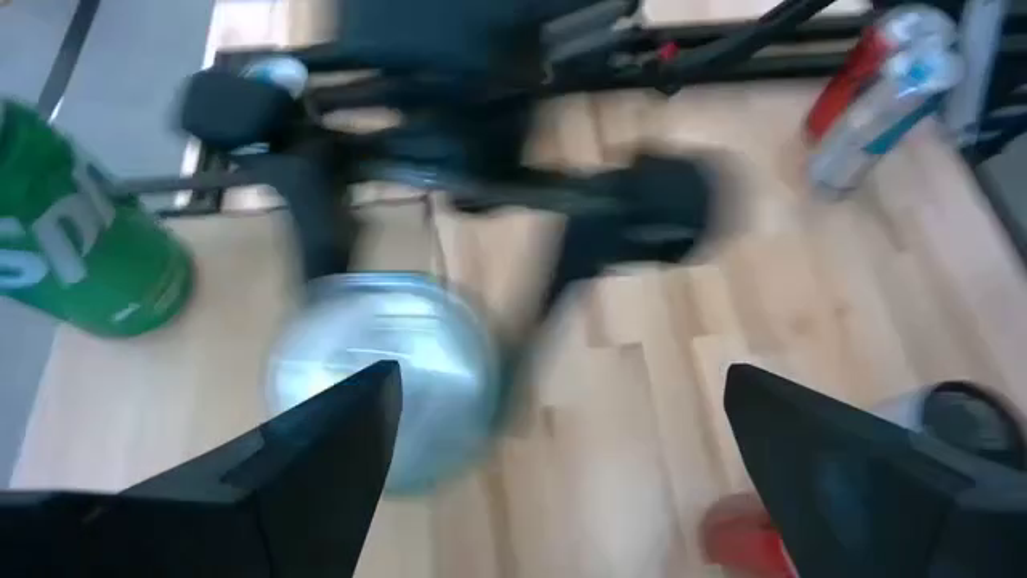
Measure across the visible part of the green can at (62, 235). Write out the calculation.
Real span ≈ 5.8 cm
Edge pixels: (9, 296), (109, 183)
Span in the image = sqrt((109 - 9)^2 + (296 - 183)^2) = 151 px
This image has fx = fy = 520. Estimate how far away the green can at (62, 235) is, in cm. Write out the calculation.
Depth = focal length * real span / span in the image = 520 * 5.8 / 151 = 20.0 cm
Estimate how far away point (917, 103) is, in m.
0.390
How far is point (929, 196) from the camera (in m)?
0.500
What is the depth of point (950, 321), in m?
0.444
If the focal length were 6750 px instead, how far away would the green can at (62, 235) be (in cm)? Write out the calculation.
Depth = focal length * real span / span in the image = 6750 * 5.8 / 151 = 259.3 cm
